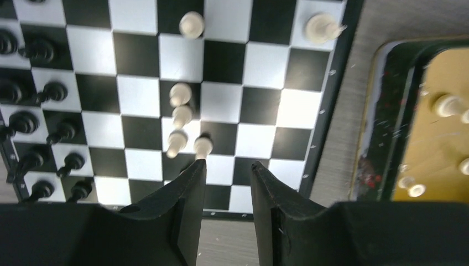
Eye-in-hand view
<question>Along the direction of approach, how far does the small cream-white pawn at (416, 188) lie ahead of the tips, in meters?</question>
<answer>0.011 meters</answer>
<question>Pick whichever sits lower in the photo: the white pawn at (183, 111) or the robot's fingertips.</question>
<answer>The robot's fingertips</answer>
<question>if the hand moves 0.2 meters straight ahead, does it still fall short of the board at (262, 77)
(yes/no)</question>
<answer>No</answer>
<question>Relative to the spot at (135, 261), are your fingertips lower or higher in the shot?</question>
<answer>Higher</answer>
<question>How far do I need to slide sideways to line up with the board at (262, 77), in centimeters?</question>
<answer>2.7 centimeters right</answer>
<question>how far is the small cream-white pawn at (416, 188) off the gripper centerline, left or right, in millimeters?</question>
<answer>159 millimeters right</answer>
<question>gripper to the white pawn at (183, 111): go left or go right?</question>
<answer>Left</answer>
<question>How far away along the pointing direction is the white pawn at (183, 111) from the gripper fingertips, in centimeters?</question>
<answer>5.4 centimeters</answer>
